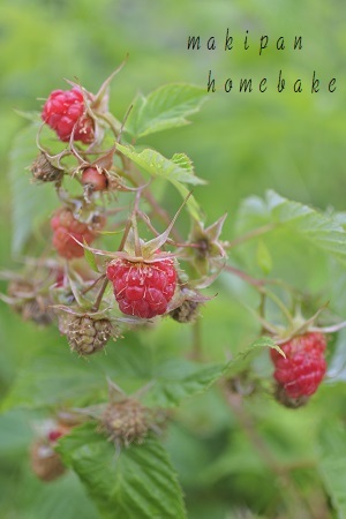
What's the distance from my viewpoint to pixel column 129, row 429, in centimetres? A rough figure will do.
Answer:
30 centimetres
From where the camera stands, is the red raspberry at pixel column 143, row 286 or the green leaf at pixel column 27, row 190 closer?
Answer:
the red raspberry
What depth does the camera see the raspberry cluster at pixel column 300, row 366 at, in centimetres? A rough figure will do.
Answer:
29 centimetres
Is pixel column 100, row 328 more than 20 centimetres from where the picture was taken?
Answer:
yes
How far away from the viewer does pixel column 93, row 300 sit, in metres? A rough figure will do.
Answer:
0.28 metres
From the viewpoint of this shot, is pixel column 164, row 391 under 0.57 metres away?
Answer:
yes
